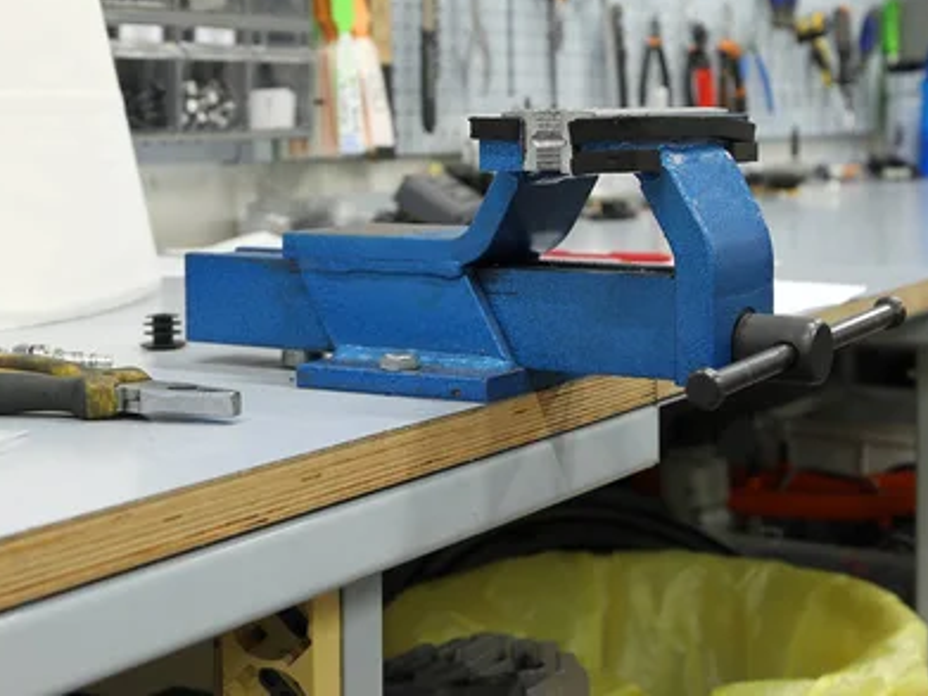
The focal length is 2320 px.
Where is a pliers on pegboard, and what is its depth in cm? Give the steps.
Position in the image: (656, 65)
Edges: (646, 105), (656, 17)
Apparent size = √((656 - 646)² + (105 - 17)²) = 89 px
True size ≈ 14.9 cm
Distance from the camera = focal length · true size / apparent size = 2320 · 14.9 / 89 = 388.4 cm
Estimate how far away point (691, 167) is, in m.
2.10
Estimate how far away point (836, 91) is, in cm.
454.2
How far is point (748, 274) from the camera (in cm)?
210.4
